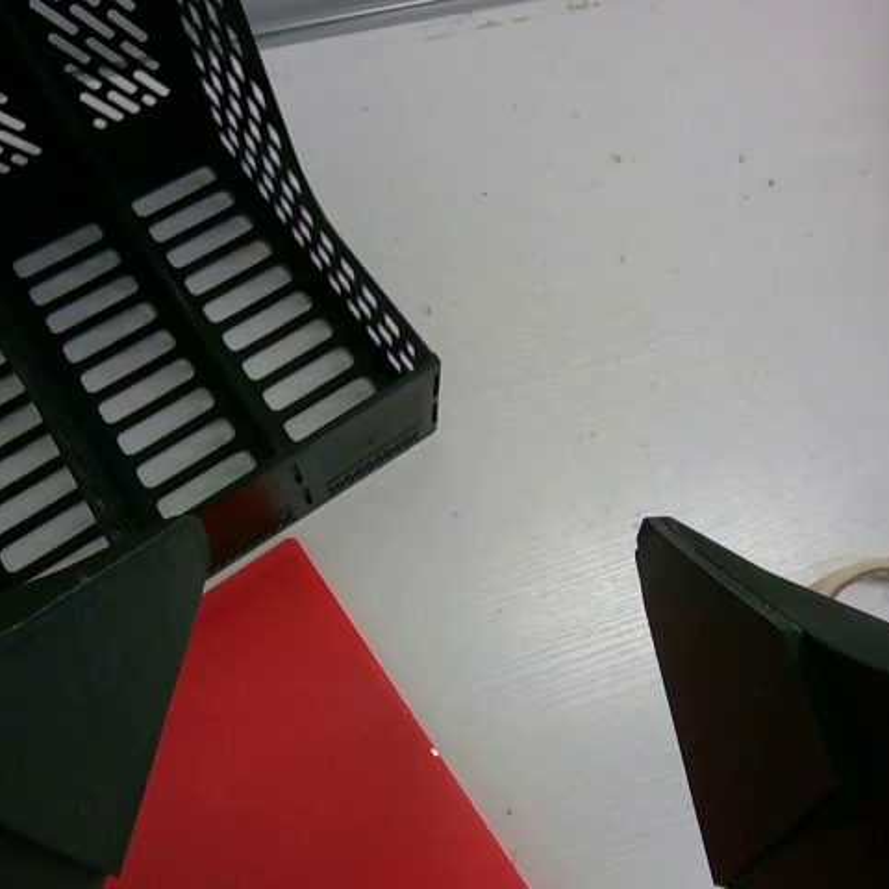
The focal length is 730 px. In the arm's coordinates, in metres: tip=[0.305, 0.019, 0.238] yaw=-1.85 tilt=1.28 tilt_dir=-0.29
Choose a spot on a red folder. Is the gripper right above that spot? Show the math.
Red folder: at (313, 741)
Spot straight below the gripper: (420, 665)
Offset right in the image ~ -0.052 m
Offset up in the image ~ -0.037 m
Image right, in the arm's axes = (cos(yaw), sin(yaw)) = (cos(-1.85), sin(-1.85)) = (-0.276, -0.961)
Image up, in the arm's axes = (-sin(yaw), cos(yaw)) = (0.961, -0.276)
Move = offset right * image right + offset up * image up = -0.052 * (-0.276, -0.961) + (-0.037) * (0.961, -0.276) = (-0.021, 0.060) m
Goal = tip + move = (0.305, 0.019) + (-0.021, 0.060) = (0.284, 0.079) m
Distance to move = sqrt((-0.021)**2 + 0.060**2) = 0.064 m
Lined up (within 0.02 m)? 0.064 >= 0.02, so no
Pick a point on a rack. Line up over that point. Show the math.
Rack: at (130, 369)
Spot straight below the gripper: (420, 665)
Offset right in the image ~ -0.172 m
Offset up in the image ~ 0.166 m
Image right, in the arm's axes = (cos(yaw), sin(yaw)) = (cos(-1.85), sin(-1.85)) = (-0.276, -0.961)
Image up, in the arm's axes = (-sin(yaw), cos(yaw)) = (0.961, -0.276)
Move = offset right * image right + offset up * image up = -0.172 * (-0.276, -0.961) + 0.166 * (0.961, -0.276) = (0.207, 0.119) m
Goal = tip + move = (0.305, 0.019) + (0.207, 0.119) = (0.512, 0.138) m
Distance to move = sqrt(0.207**2 + 0.119**2) = 0.239 m
Lined up already (within 0.02 m)? 0.239 >= 0.02, so no
